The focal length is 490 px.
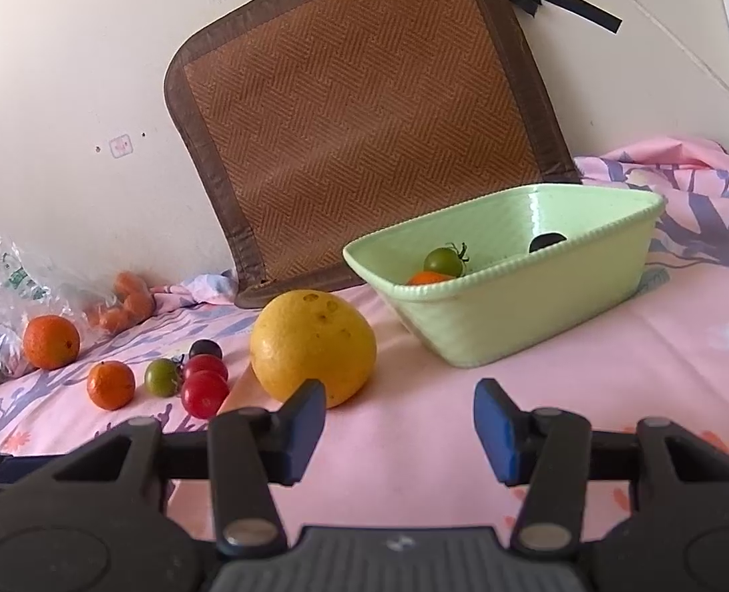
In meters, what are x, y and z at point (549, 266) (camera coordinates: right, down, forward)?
(0.087, -0.013, 0.224)

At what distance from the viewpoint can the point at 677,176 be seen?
43.4cm

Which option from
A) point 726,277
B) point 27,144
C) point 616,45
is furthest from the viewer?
point 27,144

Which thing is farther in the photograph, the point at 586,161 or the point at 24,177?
the point at 24,177

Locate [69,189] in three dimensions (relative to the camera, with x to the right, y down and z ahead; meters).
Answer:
(-0.412, -0.141, 0.594)

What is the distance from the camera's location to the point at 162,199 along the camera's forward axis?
0.582 m

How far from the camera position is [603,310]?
25.8cm

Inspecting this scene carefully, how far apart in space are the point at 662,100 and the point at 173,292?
0.624 meters

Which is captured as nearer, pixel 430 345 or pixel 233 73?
pixel 430 345

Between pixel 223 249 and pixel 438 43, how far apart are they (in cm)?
34.7

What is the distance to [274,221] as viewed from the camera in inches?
21.82

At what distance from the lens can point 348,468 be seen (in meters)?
0.207

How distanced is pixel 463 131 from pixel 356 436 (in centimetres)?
35.5

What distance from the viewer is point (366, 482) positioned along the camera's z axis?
195mm

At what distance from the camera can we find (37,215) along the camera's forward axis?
2.024 ft

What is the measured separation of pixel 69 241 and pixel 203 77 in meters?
0.319

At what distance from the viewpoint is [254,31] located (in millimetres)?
475

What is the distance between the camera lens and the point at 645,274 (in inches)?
10.95

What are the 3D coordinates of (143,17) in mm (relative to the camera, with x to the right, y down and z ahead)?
(-275, -333, 495)

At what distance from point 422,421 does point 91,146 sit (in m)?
0.577

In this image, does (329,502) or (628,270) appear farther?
(628,270)

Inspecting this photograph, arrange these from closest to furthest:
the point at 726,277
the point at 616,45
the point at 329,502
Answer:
the point at 329,502 → the point at 726,277 → the point at 616,45

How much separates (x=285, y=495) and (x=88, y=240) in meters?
0.568
